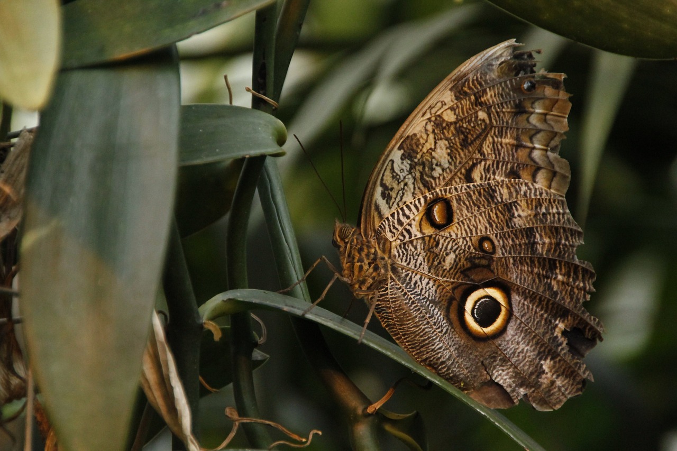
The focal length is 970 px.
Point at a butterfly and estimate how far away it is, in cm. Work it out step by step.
Location: (479, 238)
Edges: (466, 62), (495, 405)
Span in the image = √((495 − 466)² + (405 − 62)²) = 344 px
Real span ≈ 7.8 cm
Distance from the camera = focal length × real span ÷ span in the image = 970 × 7.8 ÷ 344 = 22.0 cm
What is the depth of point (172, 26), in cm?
14.2
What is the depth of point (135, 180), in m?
0.130
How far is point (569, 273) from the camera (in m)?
0.224
